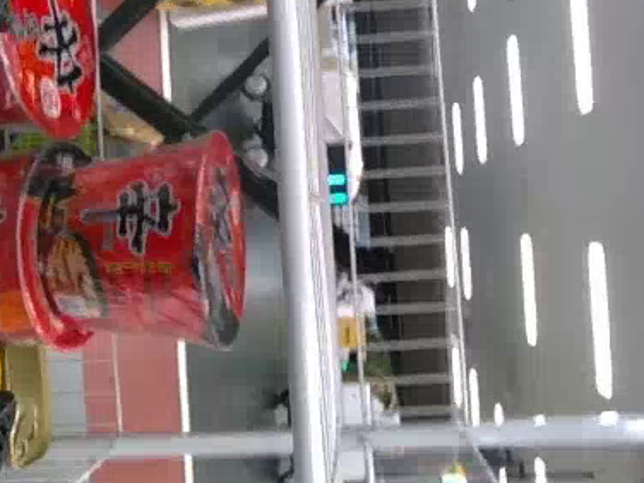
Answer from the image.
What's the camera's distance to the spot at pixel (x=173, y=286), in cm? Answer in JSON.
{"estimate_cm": 39.1}

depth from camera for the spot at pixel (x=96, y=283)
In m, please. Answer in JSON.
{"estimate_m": 0.401}

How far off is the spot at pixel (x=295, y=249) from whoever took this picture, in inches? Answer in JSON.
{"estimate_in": 11.1}

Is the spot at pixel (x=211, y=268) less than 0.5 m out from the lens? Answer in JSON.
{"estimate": true}

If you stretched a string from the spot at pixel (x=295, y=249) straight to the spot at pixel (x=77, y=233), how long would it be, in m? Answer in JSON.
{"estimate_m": 0.177}

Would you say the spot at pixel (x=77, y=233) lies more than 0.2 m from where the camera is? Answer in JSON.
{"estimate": true}

